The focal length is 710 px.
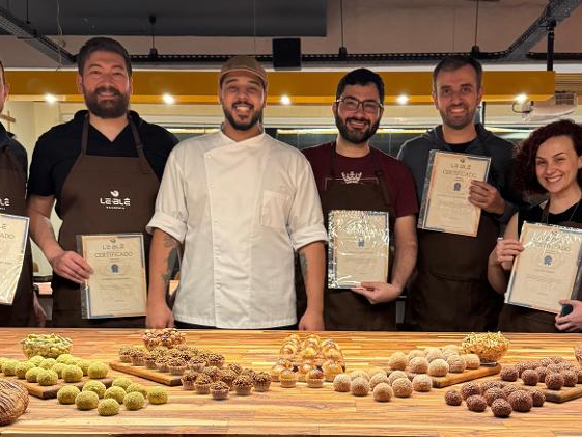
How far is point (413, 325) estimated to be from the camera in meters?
3.30

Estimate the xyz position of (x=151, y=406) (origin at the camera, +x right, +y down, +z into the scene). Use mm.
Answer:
(-312, 421, 1609)

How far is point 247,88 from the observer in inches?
111

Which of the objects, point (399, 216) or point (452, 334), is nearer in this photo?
point (452, 334)

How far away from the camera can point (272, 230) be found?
277cm

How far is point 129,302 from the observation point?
2884 mm

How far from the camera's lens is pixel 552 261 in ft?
8.60

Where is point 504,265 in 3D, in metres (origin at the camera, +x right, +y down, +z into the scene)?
(0.83, 0.18, 2.73)

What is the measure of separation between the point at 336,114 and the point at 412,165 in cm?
43

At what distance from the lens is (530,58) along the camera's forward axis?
6.93 meters

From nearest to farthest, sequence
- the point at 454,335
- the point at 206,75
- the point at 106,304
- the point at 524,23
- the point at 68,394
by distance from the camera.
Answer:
the point at 68,394, the point at 454,335, the point at 106,304, the point at 206,75, the point at 524,23

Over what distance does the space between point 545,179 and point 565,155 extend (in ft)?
0.39

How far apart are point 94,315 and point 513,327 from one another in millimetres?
1651

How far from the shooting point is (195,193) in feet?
9.11

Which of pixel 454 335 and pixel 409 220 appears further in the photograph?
pixel 409 220

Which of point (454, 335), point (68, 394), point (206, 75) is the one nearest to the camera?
point (68, 394)

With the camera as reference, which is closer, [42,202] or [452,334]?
[452,334]

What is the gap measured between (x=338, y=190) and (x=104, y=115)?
3.46 feet

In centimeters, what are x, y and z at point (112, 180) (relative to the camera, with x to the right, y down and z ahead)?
(-75, -16, 301)

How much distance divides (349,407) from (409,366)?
29 cm

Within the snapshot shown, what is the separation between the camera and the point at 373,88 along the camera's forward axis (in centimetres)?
308

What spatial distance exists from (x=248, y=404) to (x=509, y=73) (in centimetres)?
435

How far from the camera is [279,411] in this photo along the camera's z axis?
1.56 metres
